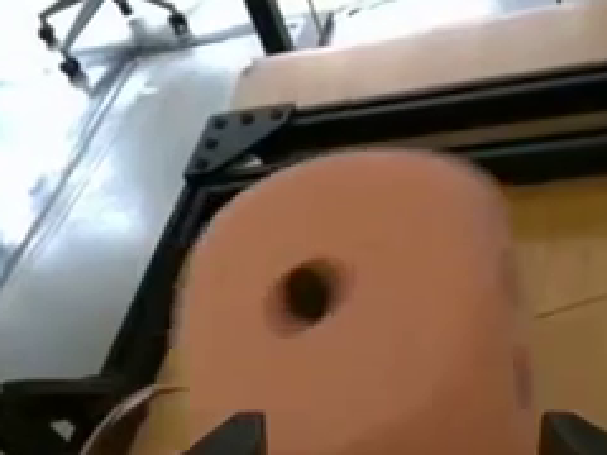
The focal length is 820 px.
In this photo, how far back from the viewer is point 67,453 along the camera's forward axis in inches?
14.77

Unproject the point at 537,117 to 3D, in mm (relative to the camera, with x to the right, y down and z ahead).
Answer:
(128, -59, 453)

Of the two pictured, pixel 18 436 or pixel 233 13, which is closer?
pixel 18 436

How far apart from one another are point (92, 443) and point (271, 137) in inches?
8.41

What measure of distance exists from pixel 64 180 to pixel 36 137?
33.7 cm

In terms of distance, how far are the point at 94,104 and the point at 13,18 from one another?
3.317 ft

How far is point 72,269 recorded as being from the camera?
2051 millimetres

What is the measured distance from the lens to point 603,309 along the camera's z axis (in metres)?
0.348

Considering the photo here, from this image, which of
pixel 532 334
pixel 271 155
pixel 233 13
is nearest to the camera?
pixel 532 334

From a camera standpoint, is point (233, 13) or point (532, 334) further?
point (233, 13)

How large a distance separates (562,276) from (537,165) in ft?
0.236

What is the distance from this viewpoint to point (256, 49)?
2.595 meters

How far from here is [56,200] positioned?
91.09 inches

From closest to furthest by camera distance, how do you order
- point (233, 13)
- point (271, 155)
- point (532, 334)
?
point (532, 334) → point (271, 155) → point (233, 13)

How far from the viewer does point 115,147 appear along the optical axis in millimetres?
2423

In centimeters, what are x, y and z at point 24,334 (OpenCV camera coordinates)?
(-65.7, 25.5, 192.2)

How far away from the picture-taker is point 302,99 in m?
0.542

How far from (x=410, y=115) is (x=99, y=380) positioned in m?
0.227

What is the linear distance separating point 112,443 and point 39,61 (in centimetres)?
286.8

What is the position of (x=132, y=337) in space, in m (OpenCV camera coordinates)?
(-0.088, 0.057, 0.420)

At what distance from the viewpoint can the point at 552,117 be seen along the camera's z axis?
1.479ft

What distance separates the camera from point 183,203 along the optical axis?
0.480m
